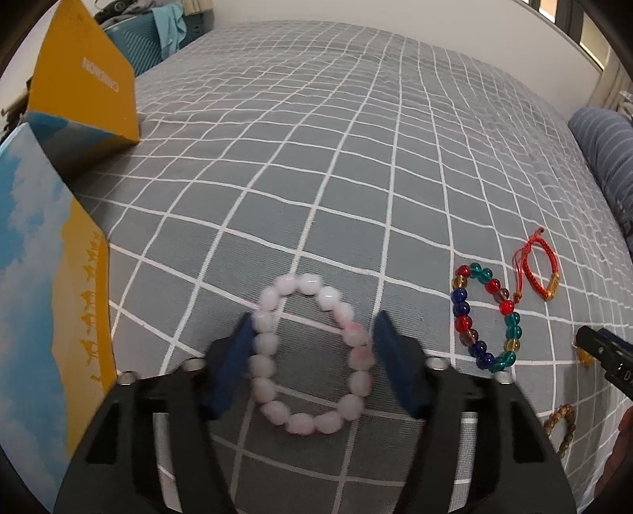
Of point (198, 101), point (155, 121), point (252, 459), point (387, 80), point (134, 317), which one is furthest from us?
point (387, 80)

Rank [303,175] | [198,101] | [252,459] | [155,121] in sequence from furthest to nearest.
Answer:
[198,101] > [155,121] > [303,175] > [252,459]

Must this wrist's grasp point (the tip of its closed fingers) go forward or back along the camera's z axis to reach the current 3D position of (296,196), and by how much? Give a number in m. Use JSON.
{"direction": "forward", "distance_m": 0.032}

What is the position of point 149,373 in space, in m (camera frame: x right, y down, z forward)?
(-0.086, 0.059, 0.095)

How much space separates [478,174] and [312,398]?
0.258 m

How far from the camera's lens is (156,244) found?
0.444 ft

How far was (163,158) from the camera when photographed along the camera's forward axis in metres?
0.194

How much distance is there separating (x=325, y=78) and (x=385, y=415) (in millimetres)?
453

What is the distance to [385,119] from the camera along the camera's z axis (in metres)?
0.249

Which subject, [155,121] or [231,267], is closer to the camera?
[231,267]

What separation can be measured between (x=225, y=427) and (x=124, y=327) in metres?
0.082

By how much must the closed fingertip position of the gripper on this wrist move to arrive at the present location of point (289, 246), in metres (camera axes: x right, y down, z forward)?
(-0.014, -0.042, 0.009)

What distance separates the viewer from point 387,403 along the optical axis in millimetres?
97

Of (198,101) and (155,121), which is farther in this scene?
(198,101)

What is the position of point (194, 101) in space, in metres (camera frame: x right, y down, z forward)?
(-0.185, -0.245, 0.282)

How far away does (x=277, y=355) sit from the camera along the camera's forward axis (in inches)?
4.25

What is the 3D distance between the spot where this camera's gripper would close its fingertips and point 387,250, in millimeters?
61

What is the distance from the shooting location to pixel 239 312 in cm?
11.7

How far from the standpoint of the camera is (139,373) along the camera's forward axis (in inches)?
3.72

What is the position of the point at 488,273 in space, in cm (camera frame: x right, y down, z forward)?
(11.7, 1.0, 13.3)

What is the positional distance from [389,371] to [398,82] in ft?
1.569

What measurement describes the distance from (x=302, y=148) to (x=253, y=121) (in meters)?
0.086

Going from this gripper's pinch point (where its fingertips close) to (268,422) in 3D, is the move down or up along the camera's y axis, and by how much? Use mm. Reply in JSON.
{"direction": "down", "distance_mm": 38}

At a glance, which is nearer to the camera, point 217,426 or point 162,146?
point 217,426

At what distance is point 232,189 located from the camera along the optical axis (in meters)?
0.163

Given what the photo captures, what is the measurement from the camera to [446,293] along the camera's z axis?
0.428ft

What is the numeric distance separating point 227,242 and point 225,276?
0.90 inches
